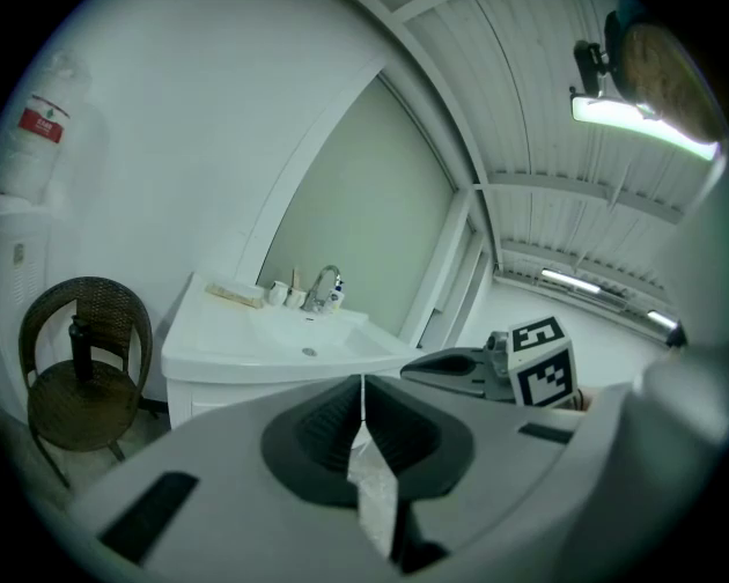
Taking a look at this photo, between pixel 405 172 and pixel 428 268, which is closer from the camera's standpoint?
pixel 405 172

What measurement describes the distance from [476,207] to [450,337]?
221.0 centimetres

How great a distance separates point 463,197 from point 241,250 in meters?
2.26

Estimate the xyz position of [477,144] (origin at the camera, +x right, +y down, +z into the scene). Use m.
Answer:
(1.210, -1.592, 1.340)

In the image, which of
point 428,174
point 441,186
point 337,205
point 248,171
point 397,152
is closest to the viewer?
point 248,171

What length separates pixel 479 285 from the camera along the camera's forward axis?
9.579 ft

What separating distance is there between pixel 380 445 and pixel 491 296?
185.31 inches

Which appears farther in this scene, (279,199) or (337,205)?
(337,205)

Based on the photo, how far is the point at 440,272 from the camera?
176.7cm

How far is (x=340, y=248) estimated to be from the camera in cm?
105.2

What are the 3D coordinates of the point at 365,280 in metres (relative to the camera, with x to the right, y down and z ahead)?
(0.004, -0.080, 1.271)

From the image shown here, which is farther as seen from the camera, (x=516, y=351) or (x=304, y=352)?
(x=304, y=352)

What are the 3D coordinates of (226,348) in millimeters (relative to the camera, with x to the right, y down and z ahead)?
(-305, 127, 318)

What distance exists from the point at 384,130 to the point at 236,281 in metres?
1.34

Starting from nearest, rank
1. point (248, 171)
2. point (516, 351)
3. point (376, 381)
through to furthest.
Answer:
point (376, 381)
point (516, 351)
point (248, 171)

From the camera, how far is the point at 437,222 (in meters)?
1.75

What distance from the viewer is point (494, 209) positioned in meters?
1.99

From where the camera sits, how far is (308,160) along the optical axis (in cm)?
64.8

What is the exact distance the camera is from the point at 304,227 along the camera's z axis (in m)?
0.87

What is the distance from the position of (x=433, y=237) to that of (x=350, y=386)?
1.93 metres

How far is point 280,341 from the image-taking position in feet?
2.21

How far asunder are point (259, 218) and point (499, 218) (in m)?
3.21

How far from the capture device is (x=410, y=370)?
208 mm
